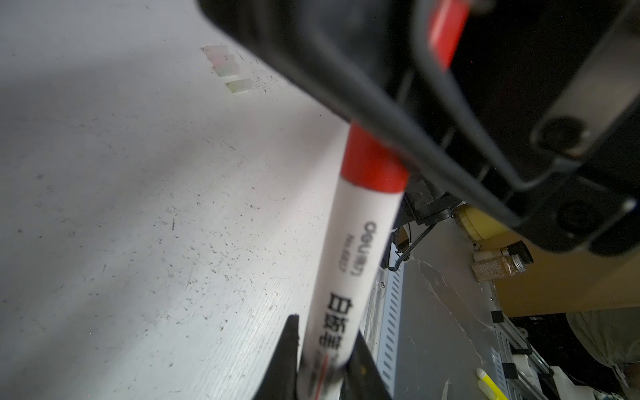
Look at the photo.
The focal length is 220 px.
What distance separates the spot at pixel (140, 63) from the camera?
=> 27 centimeters
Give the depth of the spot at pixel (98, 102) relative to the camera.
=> 22 centimeters
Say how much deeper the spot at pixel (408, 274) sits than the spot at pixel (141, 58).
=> 17 centimeters
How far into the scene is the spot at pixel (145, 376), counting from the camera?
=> 17 centimeters
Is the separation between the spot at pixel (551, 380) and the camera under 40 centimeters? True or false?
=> false
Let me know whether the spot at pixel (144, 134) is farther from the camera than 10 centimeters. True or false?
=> true
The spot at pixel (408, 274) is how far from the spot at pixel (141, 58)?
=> 52 centimeters
